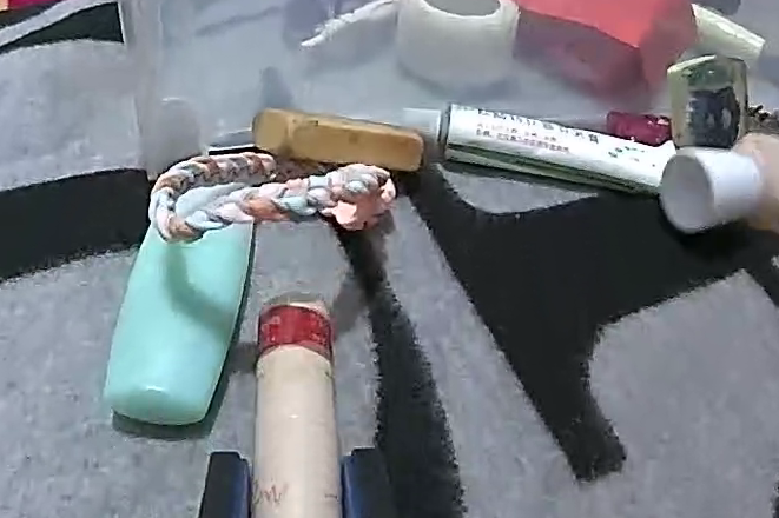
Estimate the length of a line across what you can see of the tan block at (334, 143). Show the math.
True size ≈ 4.6 cm
Opposite edges: (252, 132), (427, 156)
Size in pixels = √((427 − 252)² + (156 − 132)²) = 177 px
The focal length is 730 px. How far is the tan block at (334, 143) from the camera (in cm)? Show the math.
Distance from the camera = focal length × true size / size in pixels = 730 × 4.6 / 177 = 19.0 cm
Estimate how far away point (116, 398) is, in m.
0.13
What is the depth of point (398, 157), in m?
0.18
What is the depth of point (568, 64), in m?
0.20
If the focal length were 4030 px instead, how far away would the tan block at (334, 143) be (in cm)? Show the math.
Distance from the camera = focal length × true size / size in pixels = 4030 × 4.6 / 177 = 104.7 cm
